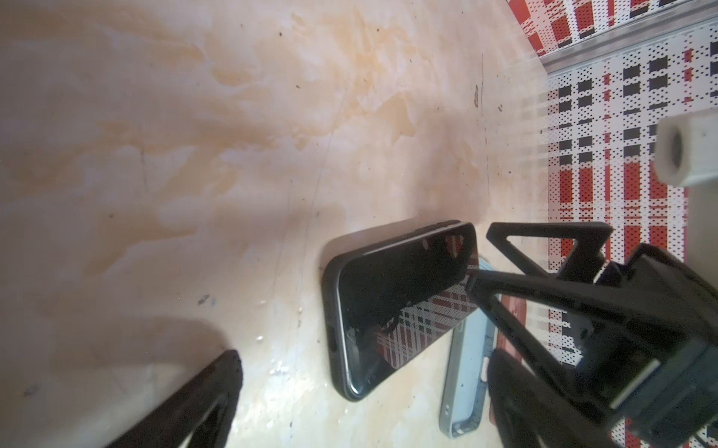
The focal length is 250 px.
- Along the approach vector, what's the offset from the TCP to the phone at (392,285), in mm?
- 57 mm
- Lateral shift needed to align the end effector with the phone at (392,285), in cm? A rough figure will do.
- Right by 2 cm
